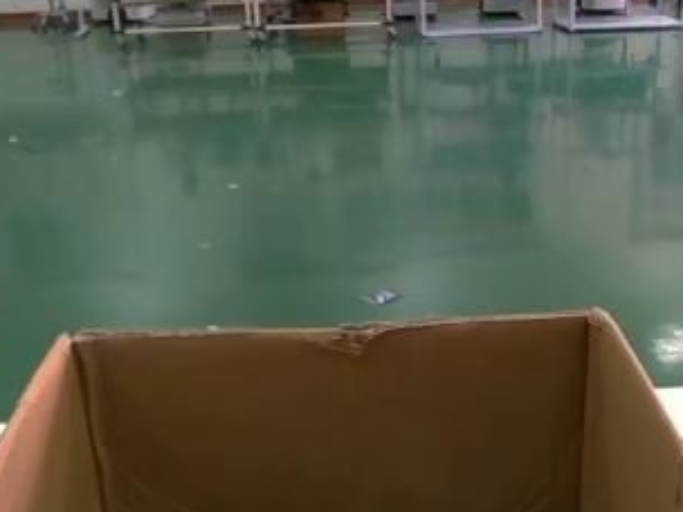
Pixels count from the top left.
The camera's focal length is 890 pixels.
Find the depth of the spot at column 84, row 225. [feet] Roughly is fine. Just the number. 11
Compute the depth of the spot at column 412, row 111 in camera coordinates. [feet] Roughly is fine. Just the number. 14
From where the camera is, is the spot at column 106, row 147 the more distant one compared to the spot at column 174, row 355? Yes or no? yes
Range to the spot at column 320, row 66, in feet? Roughly is fine. Just the number. 18
Which one is deeper in the image, the spot at column 216, row 178 or the spot at column 434, row 236? spot at column 216, row 178
need distance the spot at column 106, row 147 to the spot at column 412, row 111
[feet] Roughly is fine. Just the number. 5
What's the spatial distance between the spot at column 174, row 355 and the spot at column 84, row 225, in feet? Roughly is fine. Just the number. 10
